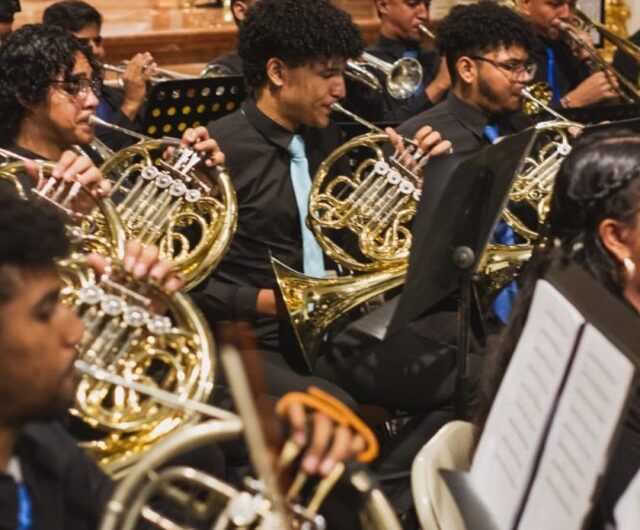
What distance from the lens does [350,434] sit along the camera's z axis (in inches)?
119

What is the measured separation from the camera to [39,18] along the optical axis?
12359 millimetres

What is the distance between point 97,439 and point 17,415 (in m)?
1.69

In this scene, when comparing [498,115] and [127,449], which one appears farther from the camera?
[498,115]

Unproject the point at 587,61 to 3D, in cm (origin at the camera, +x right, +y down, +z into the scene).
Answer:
(111, -84, 1037)

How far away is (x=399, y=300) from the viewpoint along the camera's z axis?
5.17 m

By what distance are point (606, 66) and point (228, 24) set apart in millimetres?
3592

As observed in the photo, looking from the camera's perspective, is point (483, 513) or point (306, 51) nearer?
point (483, 513)

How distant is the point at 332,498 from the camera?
4.06 m

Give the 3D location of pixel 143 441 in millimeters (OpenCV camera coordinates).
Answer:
(-311, 311, 4406)

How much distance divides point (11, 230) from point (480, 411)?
3.58 ft

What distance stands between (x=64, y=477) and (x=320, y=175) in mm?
3471

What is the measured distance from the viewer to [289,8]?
712 centimetres

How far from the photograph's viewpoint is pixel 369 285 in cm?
627

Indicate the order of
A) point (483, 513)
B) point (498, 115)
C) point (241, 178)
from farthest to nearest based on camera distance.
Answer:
point (498, 115) → point (241, 178) → point (483, 513)

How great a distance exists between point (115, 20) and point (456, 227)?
7751mm

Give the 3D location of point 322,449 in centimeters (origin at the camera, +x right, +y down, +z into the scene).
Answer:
(0, 22, 297)

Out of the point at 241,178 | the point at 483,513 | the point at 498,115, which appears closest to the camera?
the point at 483,513

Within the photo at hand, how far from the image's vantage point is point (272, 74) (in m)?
7.03

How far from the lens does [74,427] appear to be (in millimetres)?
4871

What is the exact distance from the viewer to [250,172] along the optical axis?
6789mm

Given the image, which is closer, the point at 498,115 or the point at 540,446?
the point at 540,446

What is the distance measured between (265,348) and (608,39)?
4386 mm
